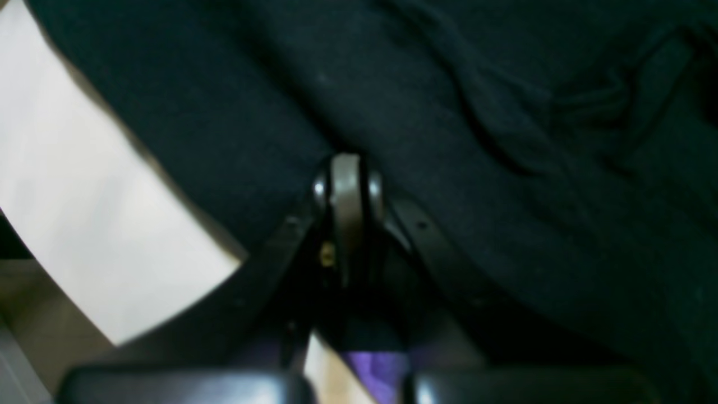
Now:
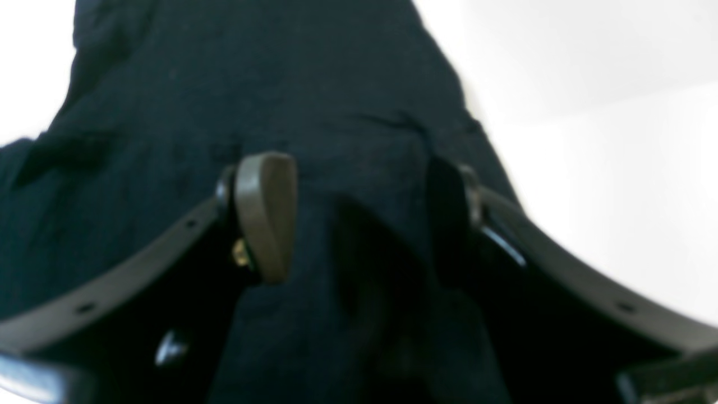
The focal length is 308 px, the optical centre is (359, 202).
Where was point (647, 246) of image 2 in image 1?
out of view
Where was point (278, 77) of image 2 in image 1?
out of view
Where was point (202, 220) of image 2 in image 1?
on the gripper
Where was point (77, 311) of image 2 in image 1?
on the gripper
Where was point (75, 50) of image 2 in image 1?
out of view
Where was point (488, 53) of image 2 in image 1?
out of view
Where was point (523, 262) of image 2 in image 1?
on the gripper
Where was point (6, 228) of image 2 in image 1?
out of view
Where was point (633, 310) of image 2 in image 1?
on the gripper
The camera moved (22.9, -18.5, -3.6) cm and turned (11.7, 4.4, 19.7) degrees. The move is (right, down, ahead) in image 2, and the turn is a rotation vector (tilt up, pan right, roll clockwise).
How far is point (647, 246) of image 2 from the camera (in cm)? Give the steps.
Same point in image 1: out of view, so can't triangulate
Depth by eye ≈ 12.3 cm
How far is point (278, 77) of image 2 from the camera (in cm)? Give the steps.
Same point in image 1: out of view, so can't triangulate
Depth by eye ≈ 13.9 cm
